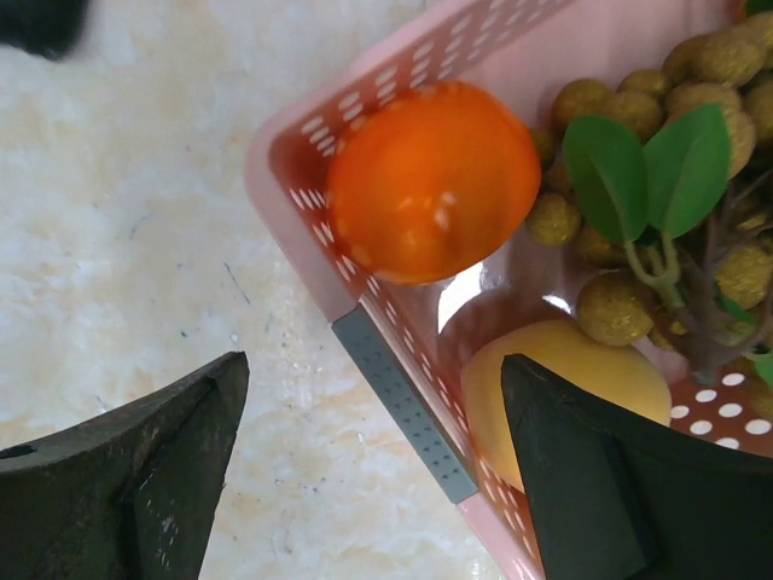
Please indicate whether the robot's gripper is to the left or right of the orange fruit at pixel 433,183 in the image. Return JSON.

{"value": "left"}

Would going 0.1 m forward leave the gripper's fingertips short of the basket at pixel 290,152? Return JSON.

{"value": false}

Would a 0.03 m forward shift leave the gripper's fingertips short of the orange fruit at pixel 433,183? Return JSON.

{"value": true}

